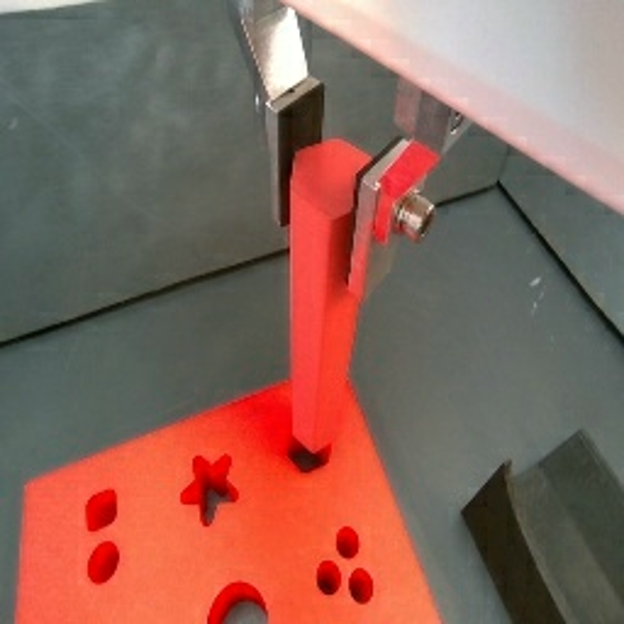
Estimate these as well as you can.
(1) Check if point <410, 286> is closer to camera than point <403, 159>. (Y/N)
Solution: N
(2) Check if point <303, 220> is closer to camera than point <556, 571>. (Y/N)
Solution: Y
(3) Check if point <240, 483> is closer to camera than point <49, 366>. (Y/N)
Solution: Y
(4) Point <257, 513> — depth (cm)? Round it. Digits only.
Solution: 25
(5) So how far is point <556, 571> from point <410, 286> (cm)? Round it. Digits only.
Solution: 23
